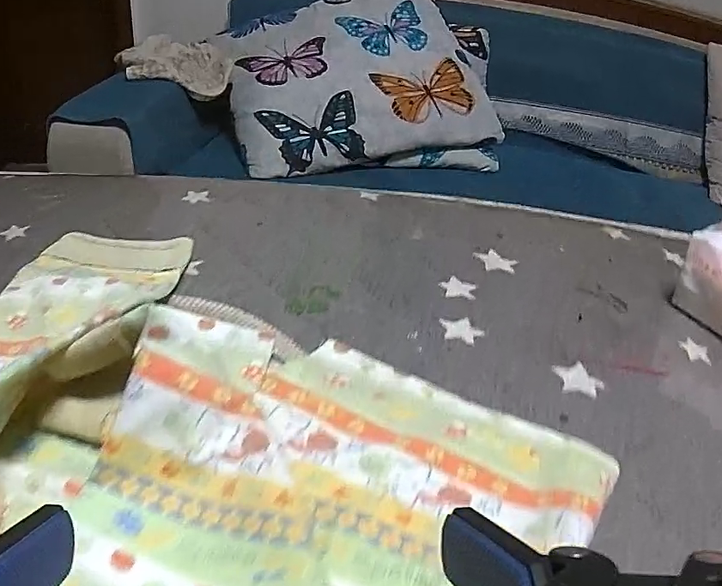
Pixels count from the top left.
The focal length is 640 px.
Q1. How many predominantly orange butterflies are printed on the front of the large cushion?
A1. One orange butterfly.

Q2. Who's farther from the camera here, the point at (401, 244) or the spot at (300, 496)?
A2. the point at (401, 244)

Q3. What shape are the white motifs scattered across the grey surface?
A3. The white motifs are shaped like five-pointed stars.

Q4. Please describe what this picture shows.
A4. A colourful patterned piece of fabric lies partly folded on a grey surface, with dark gripper parts at the lower edge and a blue sofa holding a decorated cushion in the background.

